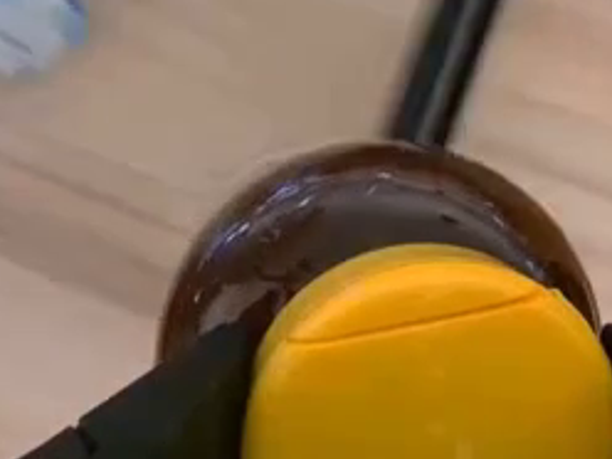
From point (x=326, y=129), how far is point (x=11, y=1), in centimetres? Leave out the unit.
10.7
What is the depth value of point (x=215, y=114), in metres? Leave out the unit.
0.282
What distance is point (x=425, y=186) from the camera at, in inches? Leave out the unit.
5.0
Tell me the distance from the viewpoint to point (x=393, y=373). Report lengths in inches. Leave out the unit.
3.6
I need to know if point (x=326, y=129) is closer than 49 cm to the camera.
yes
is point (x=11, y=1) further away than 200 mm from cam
yes
